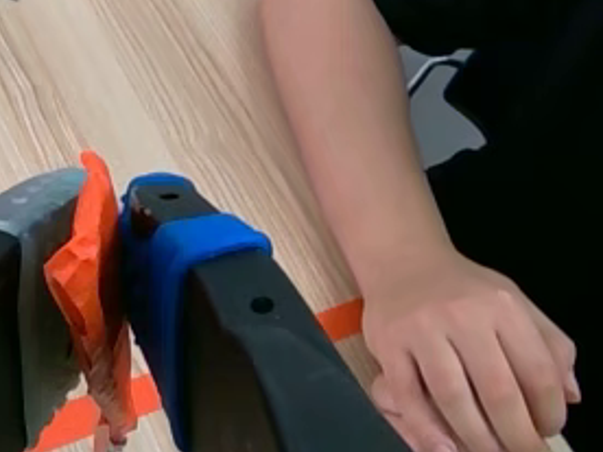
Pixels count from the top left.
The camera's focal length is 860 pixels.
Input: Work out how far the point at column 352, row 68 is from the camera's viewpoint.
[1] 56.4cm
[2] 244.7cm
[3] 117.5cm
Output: [1]
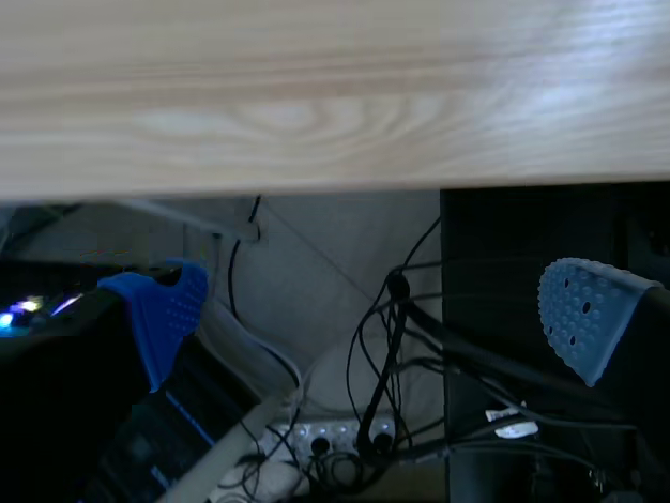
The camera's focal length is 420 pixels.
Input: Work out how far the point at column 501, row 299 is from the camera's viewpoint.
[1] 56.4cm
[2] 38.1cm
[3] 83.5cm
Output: [2]
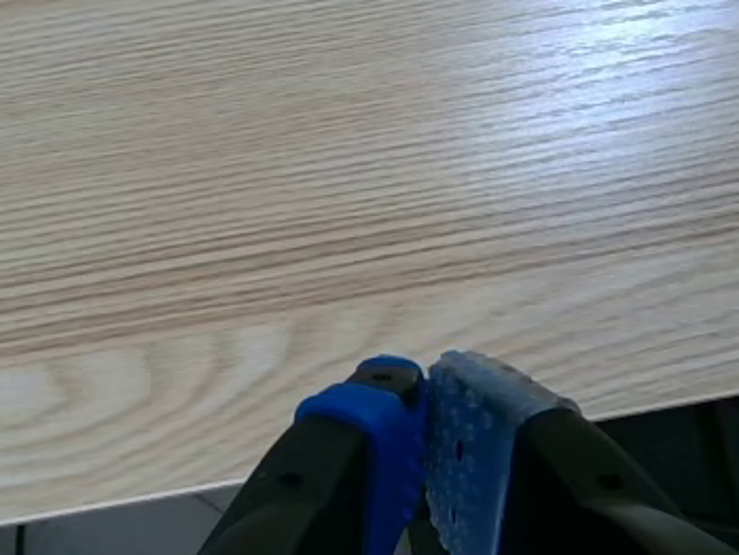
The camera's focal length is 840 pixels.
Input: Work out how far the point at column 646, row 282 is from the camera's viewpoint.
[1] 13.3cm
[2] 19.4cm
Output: [2]
